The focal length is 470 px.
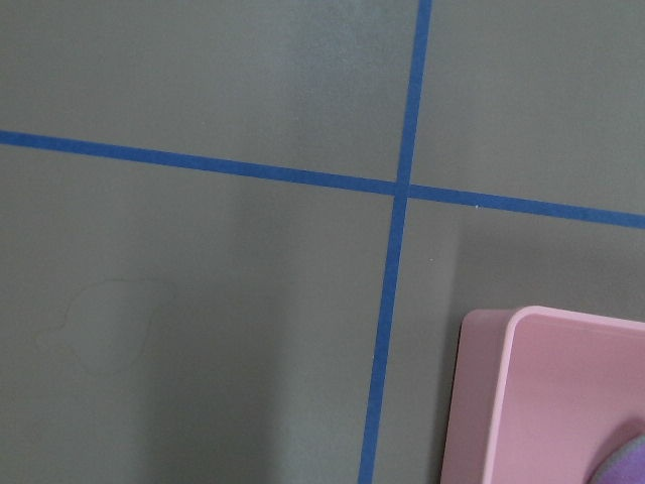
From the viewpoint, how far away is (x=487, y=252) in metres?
0.344

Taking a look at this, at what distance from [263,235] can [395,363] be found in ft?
0.438

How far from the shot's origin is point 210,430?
332mm

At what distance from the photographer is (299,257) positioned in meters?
0.341

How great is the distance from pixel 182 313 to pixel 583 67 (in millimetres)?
352

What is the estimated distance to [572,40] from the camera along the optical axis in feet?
1.167

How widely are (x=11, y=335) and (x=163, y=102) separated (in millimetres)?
200

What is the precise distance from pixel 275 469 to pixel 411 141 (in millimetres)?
257

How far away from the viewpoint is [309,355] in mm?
337

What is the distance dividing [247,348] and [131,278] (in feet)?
0.319

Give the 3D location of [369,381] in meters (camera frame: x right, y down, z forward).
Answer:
(0.033, 0.102, 0.337)

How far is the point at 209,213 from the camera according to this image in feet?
1.114

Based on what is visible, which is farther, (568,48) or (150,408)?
(568,48)

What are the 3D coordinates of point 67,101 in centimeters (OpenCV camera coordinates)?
(-18.9, -10.3, 34.3)

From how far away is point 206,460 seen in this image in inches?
13.01

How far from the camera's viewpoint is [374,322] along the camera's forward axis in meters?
0.339

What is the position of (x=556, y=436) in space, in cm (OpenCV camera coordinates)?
(16.7, 14.0, 33.4)

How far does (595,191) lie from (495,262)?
0.307 feet

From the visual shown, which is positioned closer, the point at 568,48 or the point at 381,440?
the point at 381,440

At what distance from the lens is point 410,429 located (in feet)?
1.099

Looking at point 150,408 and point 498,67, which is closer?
point 150,408
